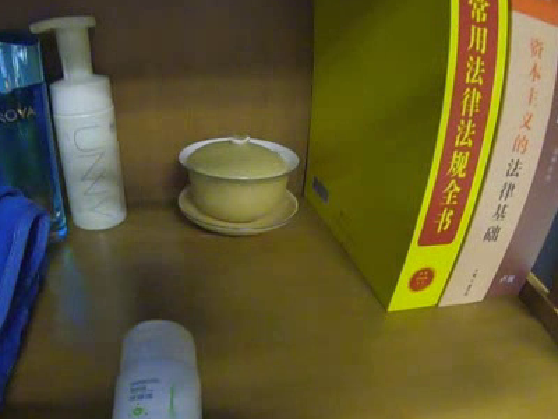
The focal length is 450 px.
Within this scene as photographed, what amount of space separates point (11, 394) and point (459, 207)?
0.30 metres

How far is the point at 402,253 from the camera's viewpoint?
28.5cm

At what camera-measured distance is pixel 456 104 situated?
9.01 inches

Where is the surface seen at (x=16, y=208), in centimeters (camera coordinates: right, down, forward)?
(-15.9, -0.4, 24.3)

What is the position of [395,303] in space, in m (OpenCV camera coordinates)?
(0.085, 0.071, 0.304)

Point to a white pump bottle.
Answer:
(87,126)

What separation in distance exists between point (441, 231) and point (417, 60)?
11.8 centimetres

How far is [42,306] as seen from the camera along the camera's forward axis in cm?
27.8

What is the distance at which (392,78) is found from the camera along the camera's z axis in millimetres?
273

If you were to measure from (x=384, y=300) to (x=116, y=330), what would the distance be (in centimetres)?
18.8

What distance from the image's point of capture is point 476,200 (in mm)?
265

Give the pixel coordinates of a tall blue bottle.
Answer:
[14, 125]

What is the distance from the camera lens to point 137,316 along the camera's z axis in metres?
0.28

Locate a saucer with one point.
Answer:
[257,226]

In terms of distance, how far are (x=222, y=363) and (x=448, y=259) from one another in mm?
168

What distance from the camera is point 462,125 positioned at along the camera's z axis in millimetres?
236

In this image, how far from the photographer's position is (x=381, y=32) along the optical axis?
272 mm

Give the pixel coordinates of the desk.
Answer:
(363,390)
